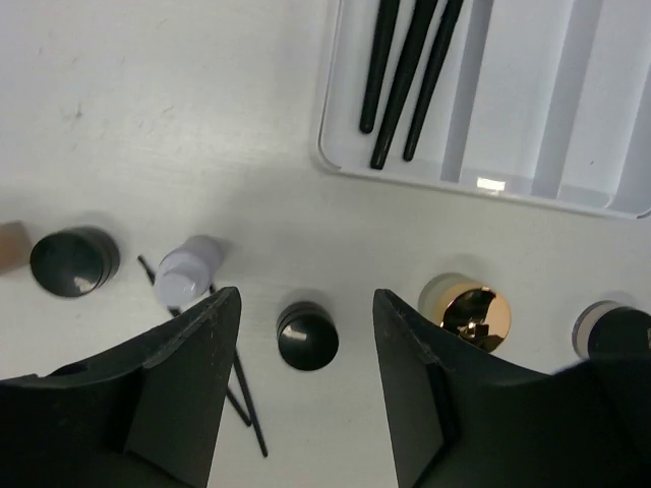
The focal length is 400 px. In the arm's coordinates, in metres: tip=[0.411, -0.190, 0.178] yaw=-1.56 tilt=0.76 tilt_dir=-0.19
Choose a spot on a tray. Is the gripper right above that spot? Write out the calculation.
Tray: pixel (509, 92)
Spot straight below the gripper: (276, 244)
Offset right in the image ≈ 0.178 m
Offset up in the image ≈ 0.117 m
Image right, in the arm's axes = (cos(yaw), sin(yaw)) = (cos(-1.56), sin(-1.56)) = (0.011, -1.000)
Image up, in the arm's axes = (-sin(yaw), cos(yaw)) = (1.000, 0.011)
Move = offset right × image right + offset up × image up = 0.178 × (0.011, -1.000) + 0.117 × (1.000, 0.011) = (0.119, -0.177) m
New position = tip + move = (0.411, -0.190) + (0.119, -0.177) = (0.530, -0.367) m
Distance to move = √(0.119² + (-0.177)²) = 0.213 m
Lined up (within 0.02 m)? 0.213 ≥ 0.02, so no
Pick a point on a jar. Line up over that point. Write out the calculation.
Jar: pixel (466, 310)
Spot straight below the gripper: (276, 244)
Offset right in the image ≈ 0.133 m
Offset up in the image ≈ -0.044 m
Image right, in the arm's axes = (cos(yaw), sin(yaw)) = (cos(-1.56), sin(-1.56)) = (0.011, -1.000)
Image up, in the arm's axes = (-sin(yaw), cos(yaw)) = (1.000, 0.011)
Move = offset right × image right + offset up × image up = 0.133 × (0.011, -1.000) + (-0.044) × (1.000, 0.011) = (-0.043, -0.133) m
New position = tip + move = (0.411, -0.190) + (-0.043, -0.133) = (0.368, -0.323) m
Distance to move = √((-0.043)² + (-0.133)²) = 0.140 m
Lined up before moving (within 0.02 m)? 0.140 ≥ 0.02, so no
